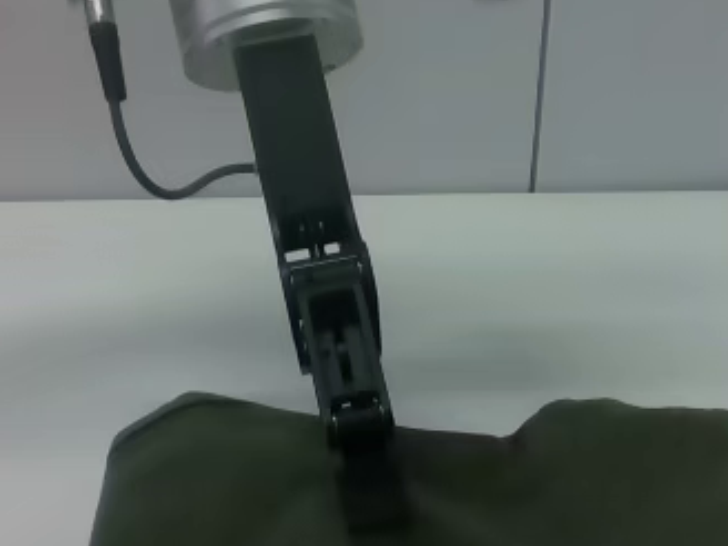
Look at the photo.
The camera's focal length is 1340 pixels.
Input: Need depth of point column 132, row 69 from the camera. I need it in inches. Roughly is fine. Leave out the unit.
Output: 29
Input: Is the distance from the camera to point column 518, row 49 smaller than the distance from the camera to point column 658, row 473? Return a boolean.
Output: False
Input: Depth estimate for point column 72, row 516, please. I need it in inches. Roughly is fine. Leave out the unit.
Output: 18
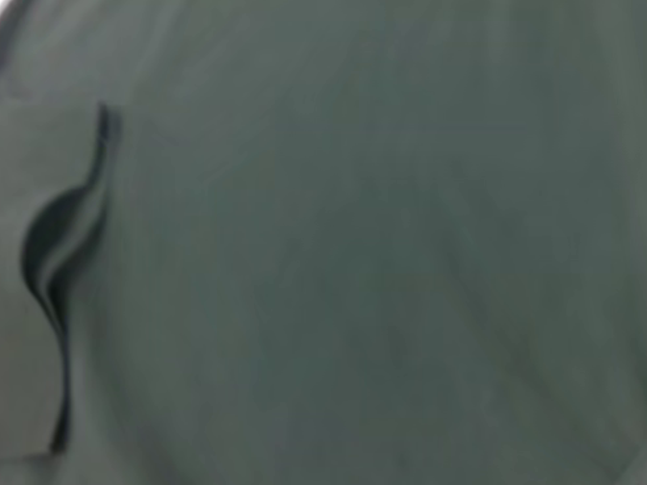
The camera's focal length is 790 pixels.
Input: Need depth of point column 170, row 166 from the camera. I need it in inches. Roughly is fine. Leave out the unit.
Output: 15
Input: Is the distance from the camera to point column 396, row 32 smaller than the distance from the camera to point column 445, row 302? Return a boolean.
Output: False
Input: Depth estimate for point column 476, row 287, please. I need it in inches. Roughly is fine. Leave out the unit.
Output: 12
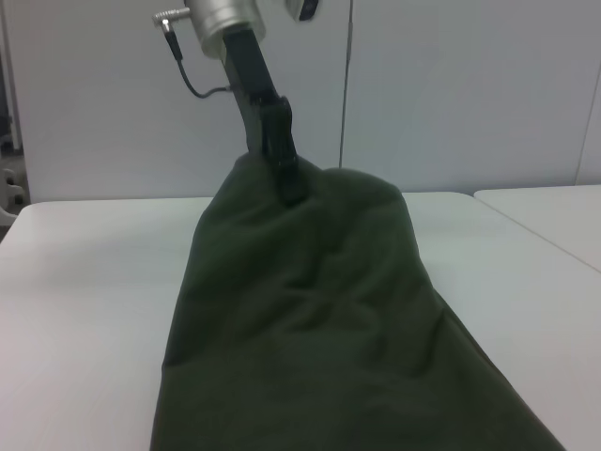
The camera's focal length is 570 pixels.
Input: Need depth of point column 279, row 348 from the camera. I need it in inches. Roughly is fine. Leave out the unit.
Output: 16
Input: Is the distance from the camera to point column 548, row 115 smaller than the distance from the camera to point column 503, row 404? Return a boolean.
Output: False
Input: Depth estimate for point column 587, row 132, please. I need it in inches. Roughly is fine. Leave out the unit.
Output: 34
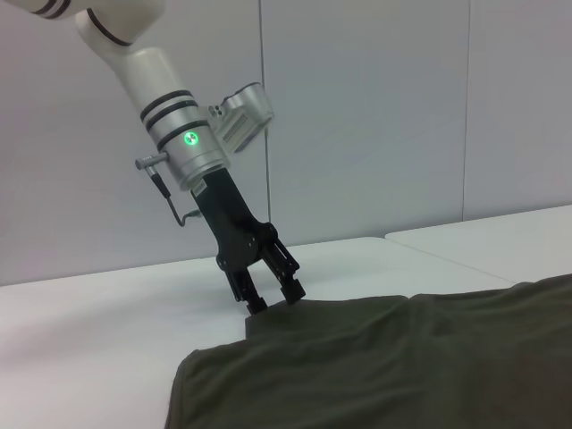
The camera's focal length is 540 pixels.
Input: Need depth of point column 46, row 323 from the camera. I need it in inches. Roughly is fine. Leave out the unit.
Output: 23
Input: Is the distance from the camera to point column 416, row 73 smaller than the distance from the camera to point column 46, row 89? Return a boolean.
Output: False
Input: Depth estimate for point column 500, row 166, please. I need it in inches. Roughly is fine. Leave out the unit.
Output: 42
